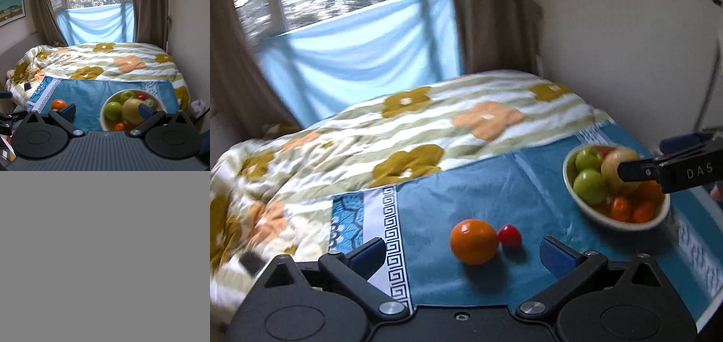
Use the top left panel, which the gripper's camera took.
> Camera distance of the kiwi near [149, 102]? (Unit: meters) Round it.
0.28 meters, roughly.
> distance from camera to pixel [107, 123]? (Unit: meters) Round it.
Looks like 0.27 meters.
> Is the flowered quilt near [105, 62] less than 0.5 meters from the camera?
nope
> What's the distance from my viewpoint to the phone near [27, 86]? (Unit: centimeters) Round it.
It's roughly 77 centimeters from the lens.
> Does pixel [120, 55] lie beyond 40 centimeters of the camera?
yep
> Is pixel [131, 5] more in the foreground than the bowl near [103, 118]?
nope
